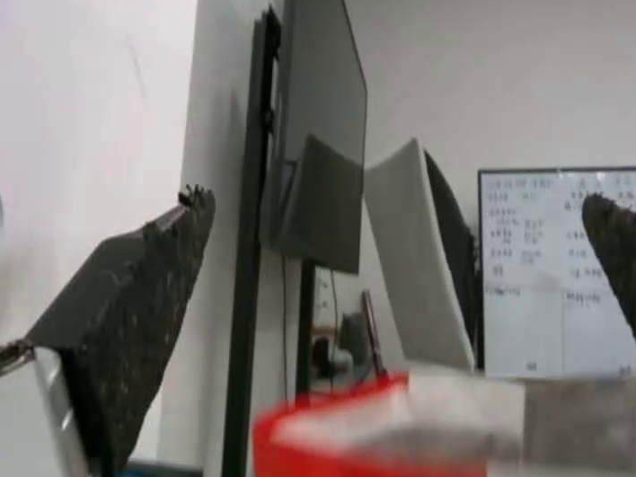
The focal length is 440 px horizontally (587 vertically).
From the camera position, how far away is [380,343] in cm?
295.0

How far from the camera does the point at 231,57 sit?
3.498 feet

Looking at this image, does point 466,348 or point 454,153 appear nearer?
point 466,348

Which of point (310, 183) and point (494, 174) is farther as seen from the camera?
point (494, 174)

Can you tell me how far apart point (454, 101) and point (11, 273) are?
265.8 centimetres

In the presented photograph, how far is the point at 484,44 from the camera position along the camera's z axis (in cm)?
293.2

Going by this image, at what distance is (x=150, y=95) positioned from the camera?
917mm

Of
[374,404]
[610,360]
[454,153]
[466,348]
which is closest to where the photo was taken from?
[374,404]

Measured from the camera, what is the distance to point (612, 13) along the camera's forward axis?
270.1cm

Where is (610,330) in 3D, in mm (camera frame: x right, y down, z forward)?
(1743, 413, 2462)

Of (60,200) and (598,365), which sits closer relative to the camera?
(60,200)

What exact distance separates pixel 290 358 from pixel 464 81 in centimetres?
208.9

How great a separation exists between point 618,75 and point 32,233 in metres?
3.170

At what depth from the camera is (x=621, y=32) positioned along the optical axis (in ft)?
8.759

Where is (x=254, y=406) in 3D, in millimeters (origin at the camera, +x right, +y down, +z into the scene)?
(-179, 363, 1311)

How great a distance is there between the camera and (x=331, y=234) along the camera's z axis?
3.870 ft

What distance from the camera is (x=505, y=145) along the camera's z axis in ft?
9.227

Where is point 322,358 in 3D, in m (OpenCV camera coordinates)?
(0.030, 0.430, 2.129)

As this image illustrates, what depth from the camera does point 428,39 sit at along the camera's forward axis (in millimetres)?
3055

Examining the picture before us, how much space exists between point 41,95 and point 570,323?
2.690 m

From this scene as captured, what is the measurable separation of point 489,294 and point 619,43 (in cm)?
154.7

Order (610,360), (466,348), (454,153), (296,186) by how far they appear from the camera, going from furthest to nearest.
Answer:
(454,153), (610,360), (466,348), (296,186)

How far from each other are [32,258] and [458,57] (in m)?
2.759
